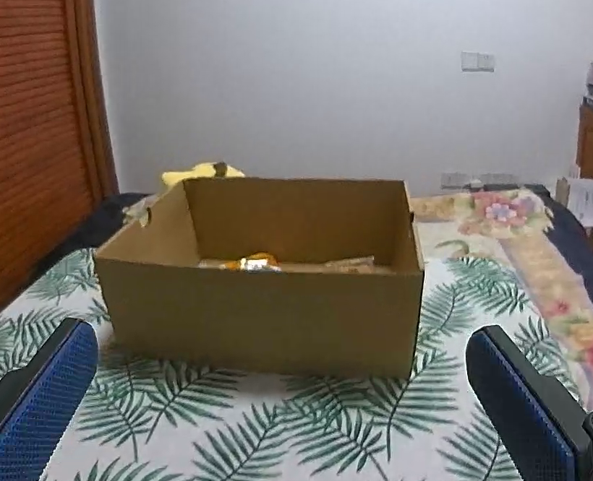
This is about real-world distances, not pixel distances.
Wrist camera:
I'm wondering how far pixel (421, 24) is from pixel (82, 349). 84.6 inches
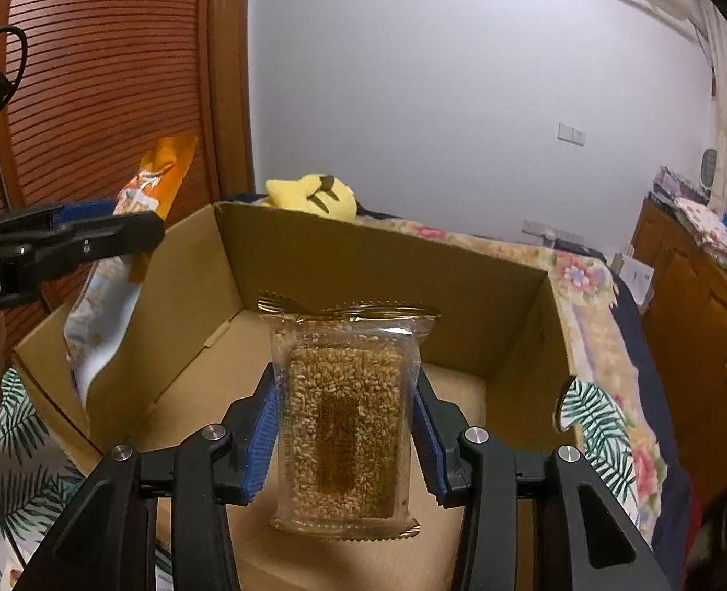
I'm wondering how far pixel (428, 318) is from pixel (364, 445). 1.9 inches
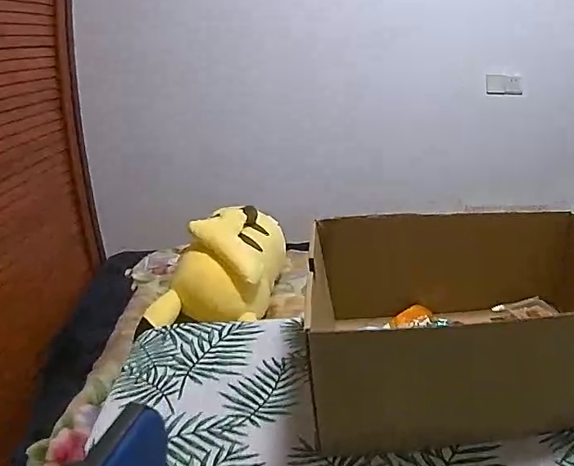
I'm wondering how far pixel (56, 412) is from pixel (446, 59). 76.3 inches
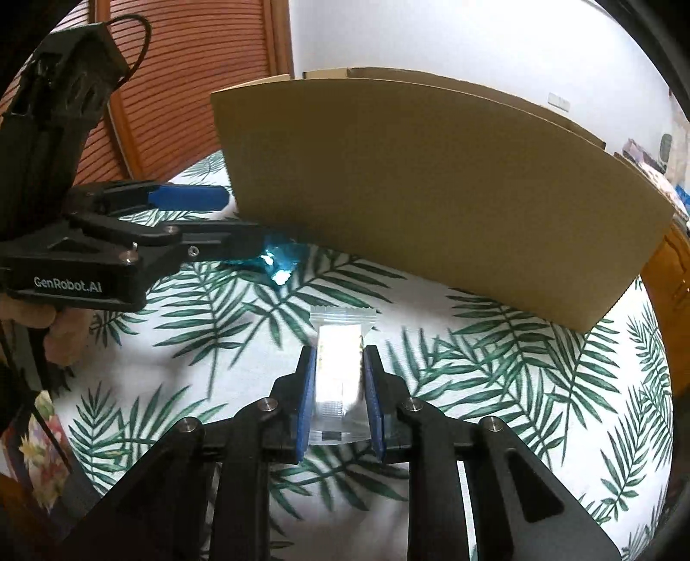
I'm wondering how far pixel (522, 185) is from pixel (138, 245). 6.6 inches
